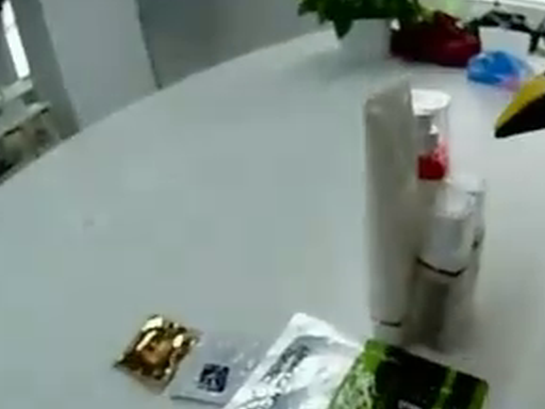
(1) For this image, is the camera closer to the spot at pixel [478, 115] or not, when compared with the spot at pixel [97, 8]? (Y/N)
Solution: Y
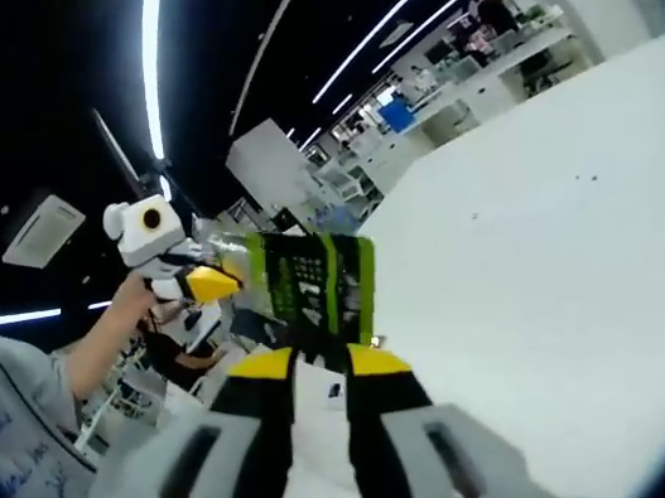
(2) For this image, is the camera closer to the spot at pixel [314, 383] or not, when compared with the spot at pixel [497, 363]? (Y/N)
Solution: N
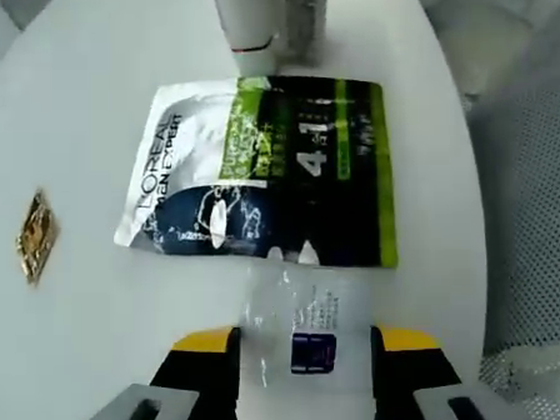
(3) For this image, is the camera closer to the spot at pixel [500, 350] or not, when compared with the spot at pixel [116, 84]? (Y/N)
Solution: Y
